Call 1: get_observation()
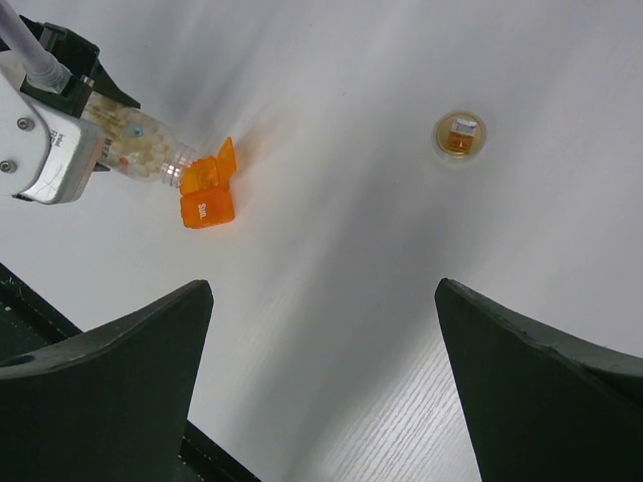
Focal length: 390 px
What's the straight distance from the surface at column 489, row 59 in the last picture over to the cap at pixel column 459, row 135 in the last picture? 7.2 cm
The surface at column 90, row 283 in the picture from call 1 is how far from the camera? 37.5 cm
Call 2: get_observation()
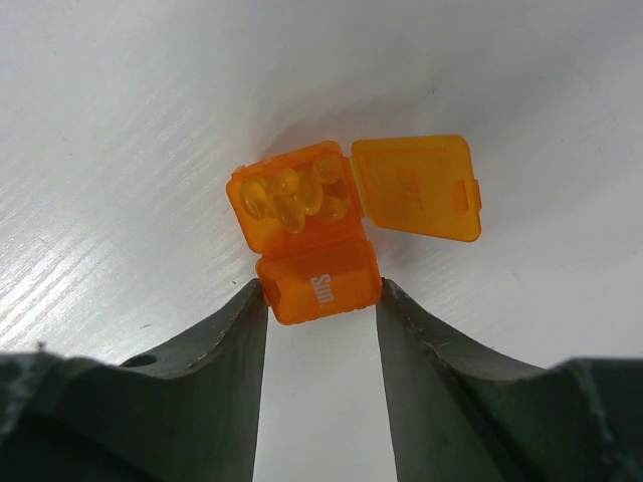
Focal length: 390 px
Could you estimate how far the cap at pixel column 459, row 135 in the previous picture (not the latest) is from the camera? 30.4 cm
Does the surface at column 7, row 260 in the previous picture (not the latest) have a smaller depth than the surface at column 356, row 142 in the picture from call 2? Nope
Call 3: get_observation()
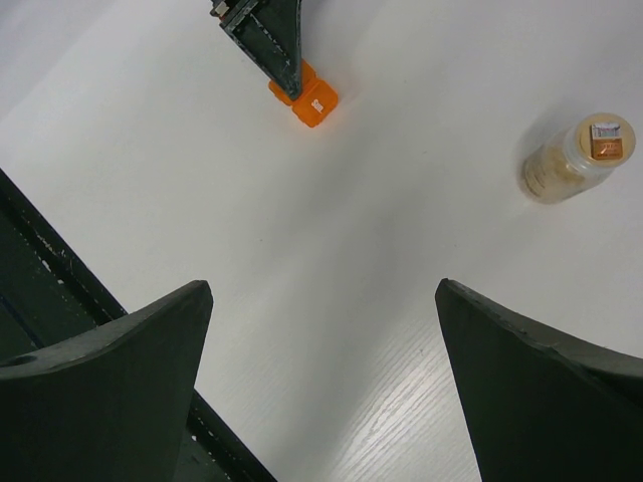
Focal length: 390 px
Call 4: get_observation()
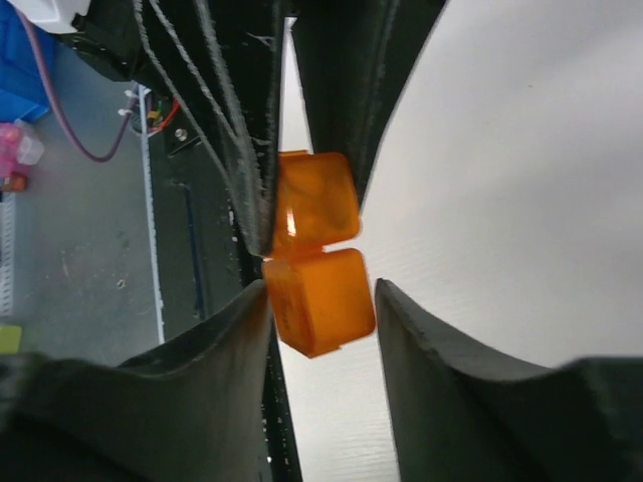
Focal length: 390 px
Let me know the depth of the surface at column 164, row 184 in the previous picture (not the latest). 40.5 cm
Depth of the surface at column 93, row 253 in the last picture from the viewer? 53.2 cm
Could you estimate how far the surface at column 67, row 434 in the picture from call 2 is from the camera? 3.9 cm
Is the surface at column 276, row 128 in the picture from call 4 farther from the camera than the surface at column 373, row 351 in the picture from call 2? Nope
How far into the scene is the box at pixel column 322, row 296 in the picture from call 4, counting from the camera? 10.8 cm
